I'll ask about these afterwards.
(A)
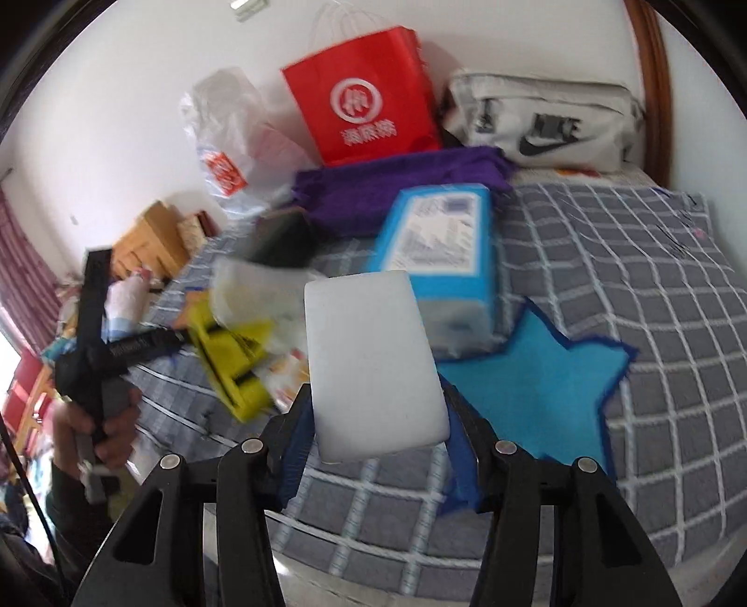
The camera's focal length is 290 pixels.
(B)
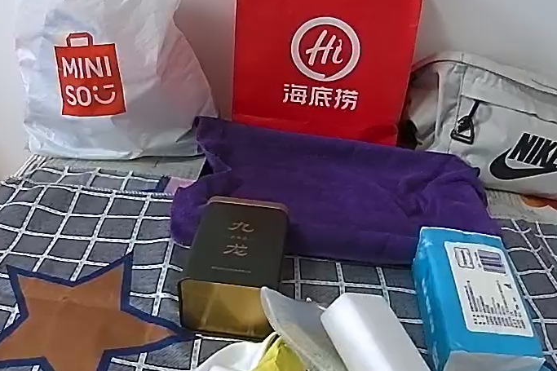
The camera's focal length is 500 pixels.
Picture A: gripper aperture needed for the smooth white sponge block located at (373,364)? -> around 4.4cm
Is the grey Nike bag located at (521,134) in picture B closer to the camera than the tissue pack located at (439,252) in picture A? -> no
